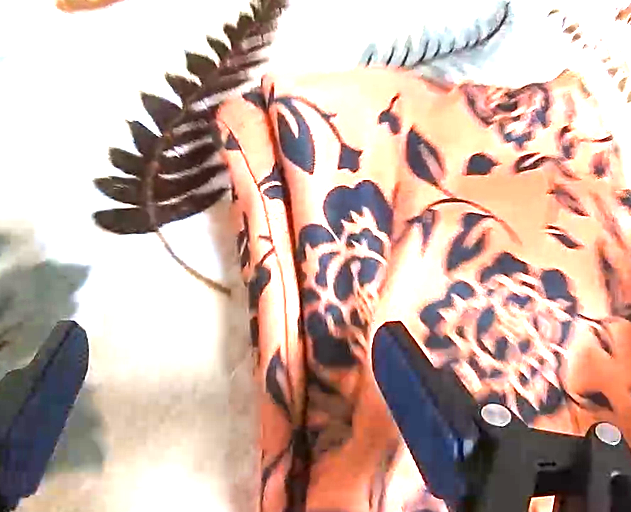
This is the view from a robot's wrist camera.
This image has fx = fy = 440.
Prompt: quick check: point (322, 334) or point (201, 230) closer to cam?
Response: Point (322, 334).

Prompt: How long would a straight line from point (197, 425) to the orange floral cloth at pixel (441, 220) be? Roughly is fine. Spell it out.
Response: Twelve centimetres.

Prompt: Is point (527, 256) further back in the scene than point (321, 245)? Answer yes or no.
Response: Yes.

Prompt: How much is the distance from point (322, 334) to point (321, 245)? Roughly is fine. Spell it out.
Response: Three centimetres.

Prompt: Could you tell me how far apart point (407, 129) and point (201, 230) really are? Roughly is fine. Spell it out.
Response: Ten centimetres.

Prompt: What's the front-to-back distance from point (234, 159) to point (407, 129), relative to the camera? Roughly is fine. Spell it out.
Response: Two centimetres.

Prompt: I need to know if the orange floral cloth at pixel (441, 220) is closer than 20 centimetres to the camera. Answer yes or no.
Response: Yes.

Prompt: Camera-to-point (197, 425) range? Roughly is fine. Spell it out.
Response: Fifteen centimetres.

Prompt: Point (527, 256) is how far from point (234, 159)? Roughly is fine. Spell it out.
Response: Thirteen centimetres.

